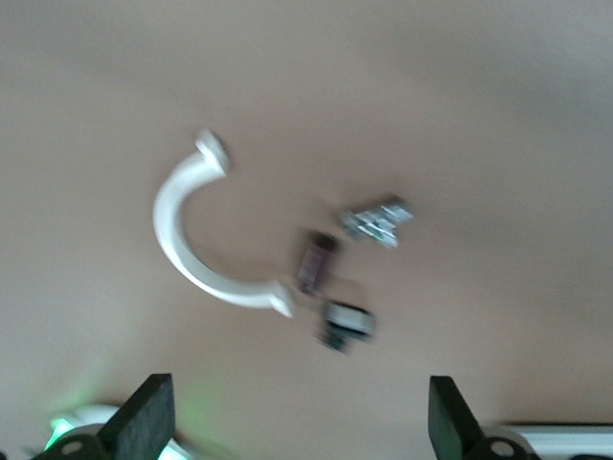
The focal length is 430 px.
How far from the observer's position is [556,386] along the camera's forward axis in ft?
1.717

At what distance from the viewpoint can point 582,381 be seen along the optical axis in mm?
515

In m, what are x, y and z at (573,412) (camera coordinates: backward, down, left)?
(-0.548, 0.242, -0.353)

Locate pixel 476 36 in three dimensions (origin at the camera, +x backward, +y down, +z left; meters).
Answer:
(-0.323, -0.147, -0.129)

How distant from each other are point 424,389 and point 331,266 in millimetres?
244

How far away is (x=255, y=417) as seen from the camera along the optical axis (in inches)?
23.85

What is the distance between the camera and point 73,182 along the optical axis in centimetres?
42.5

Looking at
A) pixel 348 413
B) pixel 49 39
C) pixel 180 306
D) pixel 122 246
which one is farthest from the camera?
pixel 348 413

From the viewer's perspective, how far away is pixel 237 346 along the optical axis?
53.0cm

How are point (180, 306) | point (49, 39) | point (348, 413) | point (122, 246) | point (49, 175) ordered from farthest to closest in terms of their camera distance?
point (348, 413) → point (180, 306) → point (122, 246) → point (49, 175) → point (49, 39)

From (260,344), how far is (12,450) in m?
0.497

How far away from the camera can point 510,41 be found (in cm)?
32.2

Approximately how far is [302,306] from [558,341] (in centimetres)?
29.9

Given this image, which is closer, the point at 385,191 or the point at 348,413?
the point at 385,191

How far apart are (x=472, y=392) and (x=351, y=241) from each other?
11.08 inches

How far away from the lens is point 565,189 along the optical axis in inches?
14.99

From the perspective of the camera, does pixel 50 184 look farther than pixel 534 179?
Yes

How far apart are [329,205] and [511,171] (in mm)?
168

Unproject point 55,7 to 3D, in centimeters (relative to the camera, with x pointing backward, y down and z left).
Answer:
(-34.2, -17.1, 19.3)

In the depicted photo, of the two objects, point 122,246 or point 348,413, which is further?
point 348,413

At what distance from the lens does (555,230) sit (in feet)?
1.326

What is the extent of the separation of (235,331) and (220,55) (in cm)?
30.9

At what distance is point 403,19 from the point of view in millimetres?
322
